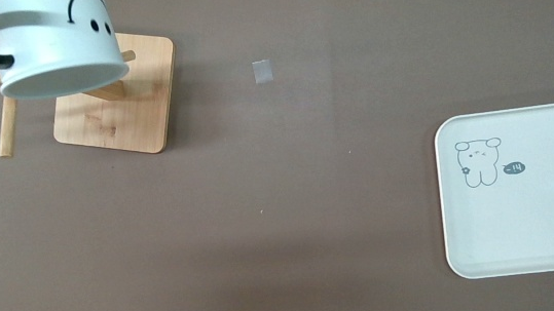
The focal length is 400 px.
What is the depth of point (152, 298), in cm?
57.3
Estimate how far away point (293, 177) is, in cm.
55.0
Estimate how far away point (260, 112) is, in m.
0.55
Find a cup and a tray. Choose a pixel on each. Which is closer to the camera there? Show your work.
Cup: at (50, 34), depth ≈ 25.7 cm
Tray: at (509, 164), depth ≈ 52.8 cm
Comparison: 25.7 < 52.8
Answer: cup
